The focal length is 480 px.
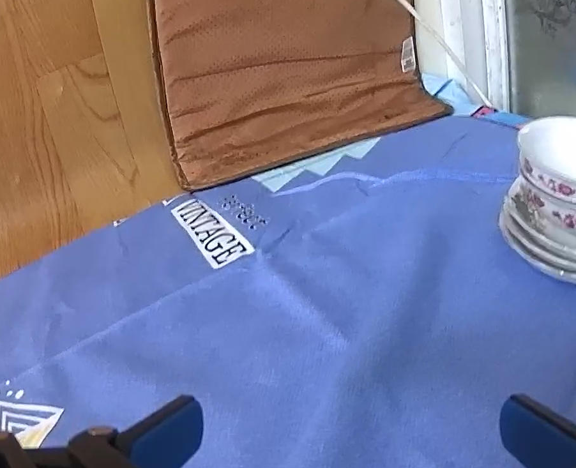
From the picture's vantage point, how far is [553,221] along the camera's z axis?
0.252 m

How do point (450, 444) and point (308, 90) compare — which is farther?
point (308, 90)

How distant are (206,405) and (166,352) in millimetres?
54

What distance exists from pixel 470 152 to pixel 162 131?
0.365 m

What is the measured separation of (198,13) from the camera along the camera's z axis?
52.0 centimetres

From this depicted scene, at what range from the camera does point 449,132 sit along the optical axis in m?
0.520

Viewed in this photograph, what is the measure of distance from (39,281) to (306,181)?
289mm

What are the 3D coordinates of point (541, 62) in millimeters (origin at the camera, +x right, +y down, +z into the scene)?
(365, -269, 604)

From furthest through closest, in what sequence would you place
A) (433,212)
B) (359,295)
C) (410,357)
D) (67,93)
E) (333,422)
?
(67,93)
(433,212)
(359,295)
(410,357)
(333,422)

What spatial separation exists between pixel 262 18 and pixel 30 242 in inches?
15.26

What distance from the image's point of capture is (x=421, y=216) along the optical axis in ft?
1.145

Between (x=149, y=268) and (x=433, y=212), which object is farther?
(x=149, y=268)

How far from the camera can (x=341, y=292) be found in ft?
0.982

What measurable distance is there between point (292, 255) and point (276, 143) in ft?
0.916

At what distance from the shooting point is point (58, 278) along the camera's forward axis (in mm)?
424

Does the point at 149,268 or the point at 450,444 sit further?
the point at 149,268

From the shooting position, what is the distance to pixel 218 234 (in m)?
0.412

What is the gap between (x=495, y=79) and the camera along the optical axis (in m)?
0.683

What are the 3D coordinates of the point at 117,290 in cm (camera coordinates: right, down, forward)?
(-14.0, 4.3, 36.9)

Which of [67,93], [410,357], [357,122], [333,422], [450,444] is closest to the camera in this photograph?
[450,444]

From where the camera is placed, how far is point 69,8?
46.9 centimetres

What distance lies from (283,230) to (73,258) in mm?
233

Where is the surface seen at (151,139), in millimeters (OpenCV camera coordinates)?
(-173, -120, 574)
